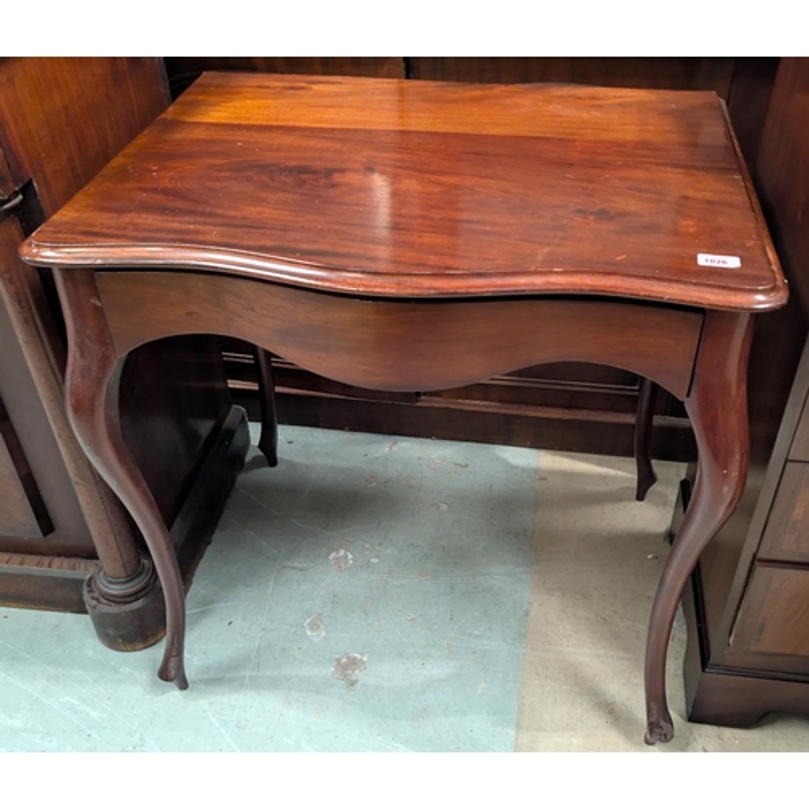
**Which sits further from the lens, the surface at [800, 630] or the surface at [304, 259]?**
Looks like the surface at [800, 630].

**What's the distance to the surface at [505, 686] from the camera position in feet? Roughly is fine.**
Close to 6 ft.

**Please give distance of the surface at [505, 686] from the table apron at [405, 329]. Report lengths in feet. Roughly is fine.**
I'd say 2 ft.

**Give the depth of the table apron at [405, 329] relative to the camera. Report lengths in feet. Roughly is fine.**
Depth: 4 ft.

